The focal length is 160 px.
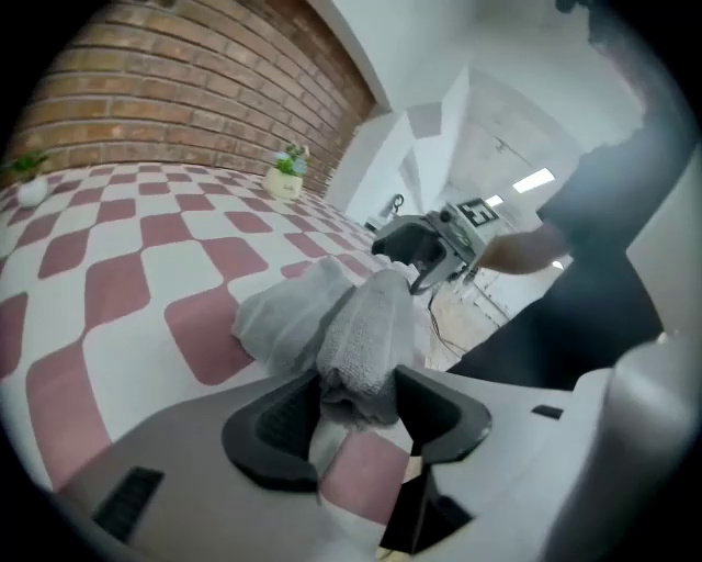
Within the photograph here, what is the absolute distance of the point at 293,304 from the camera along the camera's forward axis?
0.16m

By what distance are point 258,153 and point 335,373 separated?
0.80 metres

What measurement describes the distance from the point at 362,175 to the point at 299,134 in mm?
440

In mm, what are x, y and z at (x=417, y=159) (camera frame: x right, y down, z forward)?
(653, -1301, 1423)

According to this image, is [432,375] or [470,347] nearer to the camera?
[432,375]

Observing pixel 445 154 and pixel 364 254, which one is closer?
pixel 364 254

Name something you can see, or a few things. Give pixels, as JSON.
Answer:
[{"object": "towel", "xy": [328, 318]}]

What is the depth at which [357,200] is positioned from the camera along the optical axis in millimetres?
1035

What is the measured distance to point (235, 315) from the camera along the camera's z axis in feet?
0.42

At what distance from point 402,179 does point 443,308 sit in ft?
8.03

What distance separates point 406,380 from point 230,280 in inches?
7.36

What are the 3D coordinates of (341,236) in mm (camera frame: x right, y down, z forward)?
(-37, -137, 461)

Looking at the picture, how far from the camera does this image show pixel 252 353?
0.12 metres

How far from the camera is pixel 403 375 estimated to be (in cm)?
9.6

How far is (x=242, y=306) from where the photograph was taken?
129 millimetres

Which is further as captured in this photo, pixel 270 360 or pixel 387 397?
pixel 270 360

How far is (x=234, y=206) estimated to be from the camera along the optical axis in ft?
0.89

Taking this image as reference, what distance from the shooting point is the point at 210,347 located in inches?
3.82
